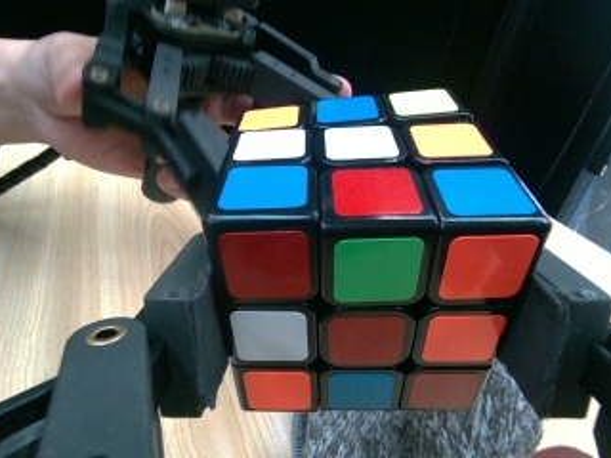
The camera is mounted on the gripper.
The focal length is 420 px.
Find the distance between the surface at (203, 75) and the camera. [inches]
Approximately 7in.

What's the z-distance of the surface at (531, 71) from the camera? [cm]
I'd estimate 125cm.

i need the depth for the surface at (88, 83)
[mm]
Depth: 151mm.

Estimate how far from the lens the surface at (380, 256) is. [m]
0.07m, roughly.

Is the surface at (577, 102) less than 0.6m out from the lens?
no

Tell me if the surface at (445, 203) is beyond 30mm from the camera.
yes

